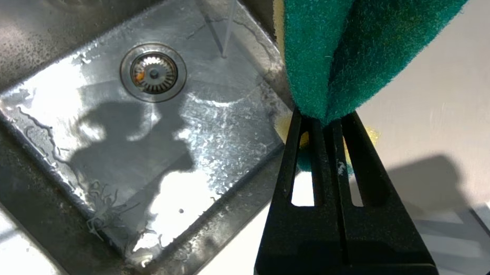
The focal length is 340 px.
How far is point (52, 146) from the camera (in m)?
0.550
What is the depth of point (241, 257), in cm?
39.5
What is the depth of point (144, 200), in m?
0.578
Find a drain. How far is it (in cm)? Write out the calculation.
Location: (154, 73)
Edge pixels: (121, 81), (184, 64)
Size in pixels = √((184 - 121)² + (81 - 64)²) = 65 px
Real size ≈ 11.4 cm
Distance = focal length × real size / size in pixels = 340 × 11.4 / 65 = 59.6 cm
